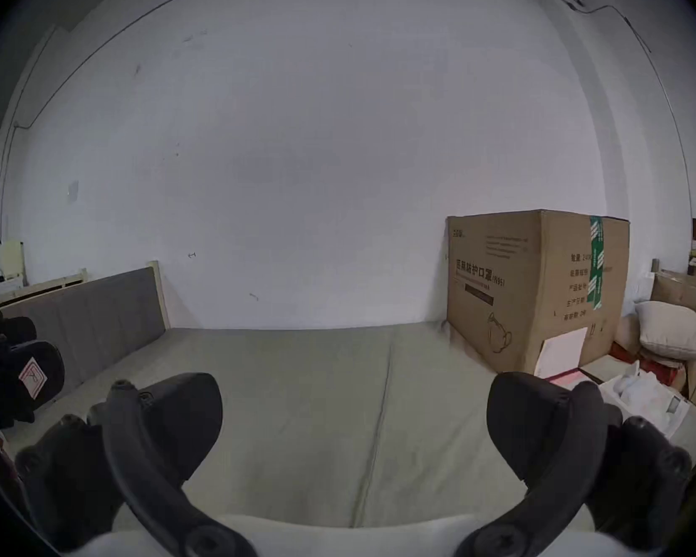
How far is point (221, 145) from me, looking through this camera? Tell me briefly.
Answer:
The distance from the camera to point (221, 145) is 93.4 cm.
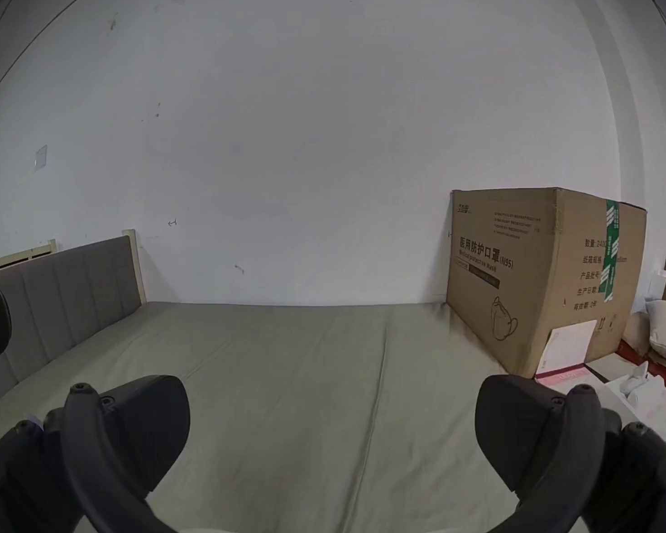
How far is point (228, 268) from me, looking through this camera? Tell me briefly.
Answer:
The distance from the camera to point (228, 268) is 108.9 cm.
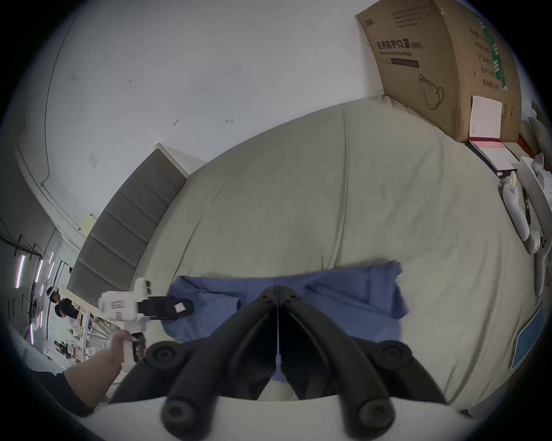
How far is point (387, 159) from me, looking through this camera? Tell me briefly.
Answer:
The distance from the camera to point (387, 159) is 32.4 cm.
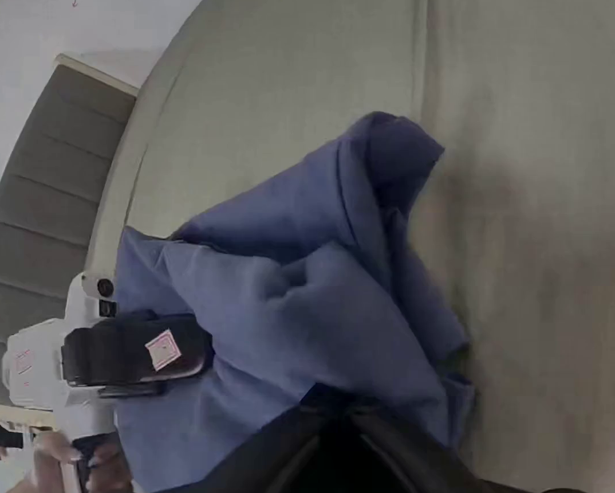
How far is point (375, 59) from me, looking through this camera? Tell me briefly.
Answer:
The distance from the camera to point (375, 59) is 15.4 cm.
